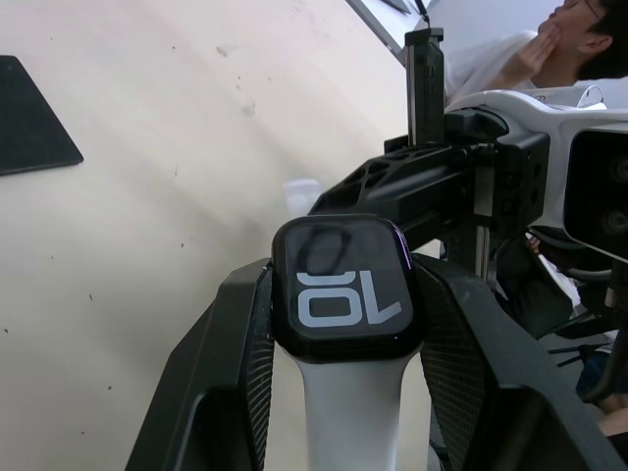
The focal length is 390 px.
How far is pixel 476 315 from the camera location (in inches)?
2.68

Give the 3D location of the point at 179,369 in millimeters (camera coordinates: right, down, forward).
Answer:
(-21, 22, 64)

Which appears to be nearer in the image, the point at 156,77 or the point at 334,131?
the point at 156,77

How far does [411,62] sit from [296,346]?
118mm

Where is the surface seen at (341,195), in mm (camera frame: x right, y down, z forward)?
(11, -14, 133)

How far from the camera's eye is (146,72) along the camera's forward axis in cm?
23.9

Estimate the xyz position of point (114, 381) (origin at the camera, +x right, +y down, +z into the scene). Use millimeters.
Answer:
(-75, 56, 149)

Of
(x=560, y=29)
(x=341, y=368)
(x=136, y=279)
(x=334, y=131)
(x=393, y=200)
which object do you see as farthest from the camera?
(x=560, y=29)

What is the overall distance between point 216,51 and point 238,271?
25.7cm

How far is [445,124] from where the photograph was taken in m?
0.151

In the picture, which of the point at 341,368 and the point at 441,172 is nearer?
the point at 341,368

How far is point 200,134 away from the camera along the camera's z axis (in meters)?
0.244

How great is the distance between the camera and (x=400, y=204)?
0.125m

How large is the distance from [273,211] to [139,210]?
0.284ft

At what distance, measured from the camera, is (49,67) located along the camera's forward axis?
197 millimetres

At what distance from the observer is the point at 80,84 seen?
20.4 centimetres

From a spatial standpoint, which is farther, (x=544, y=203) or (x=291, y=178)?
(x=291, y=178)

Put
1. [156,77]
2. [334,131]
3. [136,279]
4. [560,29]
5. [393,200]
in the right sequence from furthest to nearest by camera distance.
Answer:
[560,29], [334,131], [156,77], [136,279], [393,200]

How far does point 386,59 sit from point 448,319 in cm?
60.3

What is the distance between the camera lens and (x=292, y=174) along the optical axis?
287mm

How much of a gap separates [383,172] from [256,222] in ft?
0.398

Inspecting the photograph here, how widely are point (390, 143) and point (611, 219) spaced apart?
0.091 meters

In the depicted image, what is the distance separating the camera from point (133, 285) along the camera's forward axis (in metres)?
0.172
